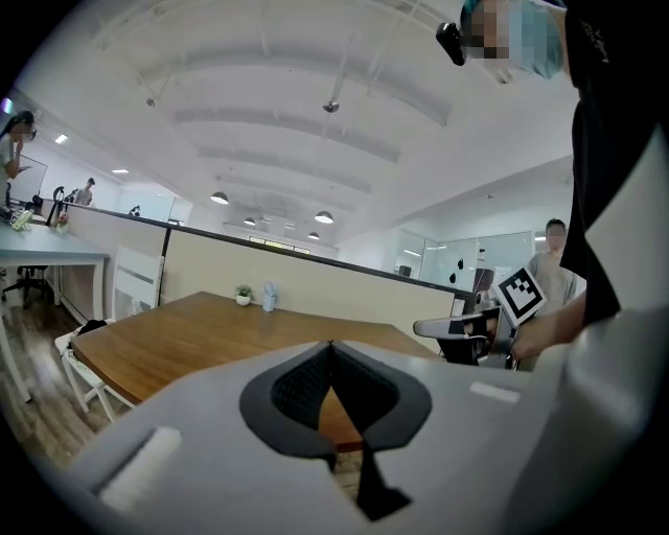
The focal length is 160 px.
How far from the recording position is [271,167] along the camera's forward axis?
3.870 metres

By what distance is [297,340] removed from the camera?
454 mm

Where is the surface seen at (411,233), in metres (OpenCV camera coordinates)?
(2.204, -0.864, 3.991)

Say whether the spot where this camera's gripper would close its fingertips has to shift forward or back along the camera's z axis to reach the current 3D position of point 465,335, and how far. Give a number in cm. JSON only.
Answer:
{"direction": "forward", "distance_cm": 5.6}

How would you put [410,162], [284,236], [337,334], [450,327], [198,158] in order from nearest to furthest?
[450,327]
[337,334]
[410,162]
[198,158]
[284,236]

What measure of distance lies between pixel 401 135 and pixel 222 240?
357.5 cm

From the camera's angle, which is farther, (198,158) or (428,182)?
(198,158)

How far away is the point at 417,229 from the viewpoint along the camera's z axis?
3921 mm

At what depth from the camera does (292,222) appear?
5.915 metres

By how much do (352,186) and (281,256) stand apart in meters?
4.246

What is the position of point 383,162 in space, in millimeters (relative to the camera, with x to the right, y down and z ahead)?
(1235, -2418, 3229)

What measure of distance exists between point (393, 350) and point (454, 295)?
81.6cm

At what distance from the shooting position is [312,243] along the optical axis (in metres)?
6.057

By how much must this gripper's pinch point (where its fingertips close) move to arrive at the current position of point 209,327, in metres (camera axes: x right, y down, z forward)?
(-0.353, 0.126, 0.259)

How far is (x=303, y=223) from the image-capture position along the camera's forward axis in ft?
19.953

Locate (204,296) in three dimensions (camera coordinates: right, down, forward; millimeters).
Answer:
(-556, 138, 582)

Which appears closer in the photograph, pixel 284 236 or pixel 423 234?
pixel 423 234

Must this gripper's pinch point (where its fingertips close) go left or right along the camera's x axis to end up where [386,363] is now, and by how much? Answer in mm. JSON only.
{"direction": "right", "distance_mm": 22}

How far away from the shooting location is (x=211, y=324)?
0.389 metres

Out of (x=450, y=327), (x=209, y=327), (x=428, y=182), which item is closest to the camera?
(x=450, y=327)

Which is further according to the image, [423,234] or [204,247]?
[423,234]

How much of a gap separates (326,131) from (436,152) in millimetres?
2192

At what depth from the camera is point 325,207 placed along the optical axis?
540.6 cm

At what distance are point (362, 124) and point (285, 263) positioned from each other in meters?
3.328

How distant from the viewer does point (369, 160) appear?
326.1 centimetres

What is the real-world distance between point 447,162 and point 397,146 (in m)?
1.499

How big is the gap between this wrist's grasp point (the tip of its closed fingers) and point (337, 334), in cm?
50.0
